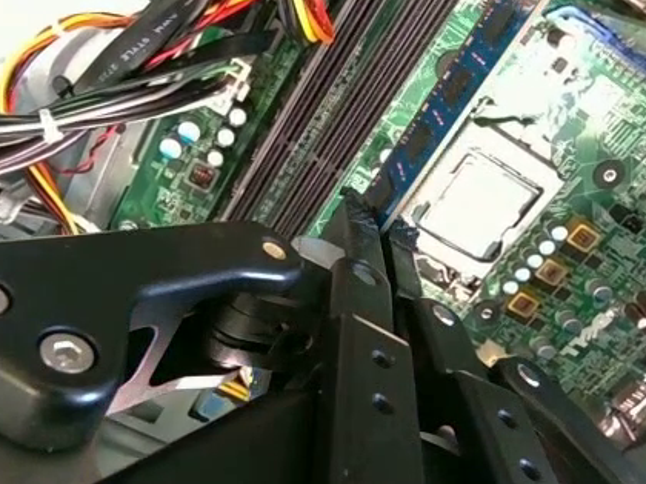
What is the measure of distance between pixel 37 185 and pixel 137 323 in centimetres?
15.3

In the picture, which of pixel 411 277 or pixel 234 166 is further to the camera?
pixel 234 166

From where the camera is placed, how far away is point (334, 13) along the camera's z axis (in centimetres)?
19.9

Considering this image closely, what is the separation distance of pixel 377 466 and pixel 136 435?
0.27m

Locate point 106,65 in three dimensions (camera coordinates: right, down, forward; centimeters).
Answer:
(-5.7, -4.6, 16.3)

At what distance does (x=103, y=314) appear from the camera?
78mm

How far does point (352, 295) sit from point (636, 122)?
165 mm

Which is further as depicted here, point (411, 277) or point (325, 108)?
point (325, 108)

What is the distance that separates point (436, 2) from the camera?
203 millimetres

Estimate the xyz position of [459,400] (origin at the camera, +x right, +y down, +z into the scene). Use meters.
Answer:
(0.021, 0.025, 0.095)

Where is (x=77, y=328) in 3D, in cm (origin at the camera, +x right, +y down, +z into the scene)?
(-3.0, 1.1, 7.4)

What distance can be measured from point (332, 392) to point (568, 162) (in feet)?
0.60

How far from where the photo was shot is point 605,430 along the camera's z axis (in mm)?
286

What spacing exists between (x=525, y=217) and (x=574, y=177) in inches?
0.93

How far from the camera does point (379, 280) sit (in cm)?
12.5

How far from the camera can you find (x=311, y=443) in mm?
78

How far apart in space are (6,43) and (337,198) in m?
0.14

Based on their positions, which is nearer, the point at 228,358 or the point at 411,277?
the point at 228,358

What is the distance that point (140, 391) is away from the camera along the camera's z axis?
0.10 m

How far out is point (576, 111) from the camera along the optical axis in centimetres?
22.2

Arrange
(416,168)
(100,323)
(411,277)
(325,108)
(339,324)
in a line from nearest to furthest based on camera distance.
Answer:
(100,323), (339,324), (411,277), (416,168), (325,108)

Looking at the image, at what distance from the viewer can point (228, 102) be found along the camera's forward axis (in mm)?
200

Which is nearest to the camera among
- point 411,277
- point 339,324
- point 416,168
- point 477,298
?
point 339,324
